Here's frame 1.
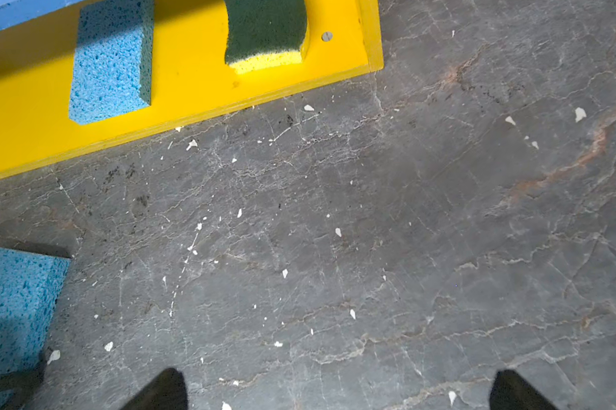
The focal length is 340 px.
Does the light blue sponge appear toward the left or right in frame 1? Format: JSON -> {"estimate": "left"}
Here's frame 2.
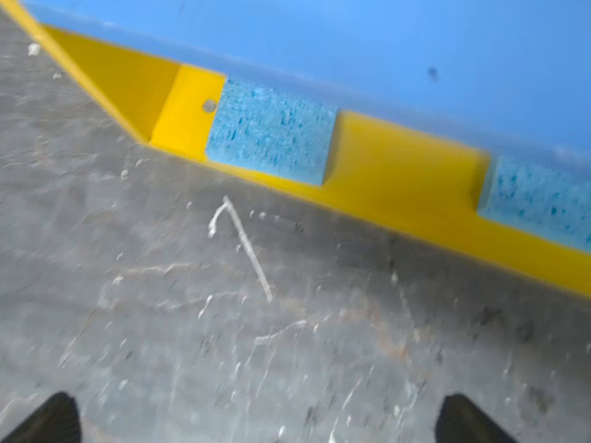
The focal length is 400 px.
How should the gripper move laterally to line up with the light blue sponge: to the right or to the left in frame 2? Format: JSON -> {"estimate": "right"}
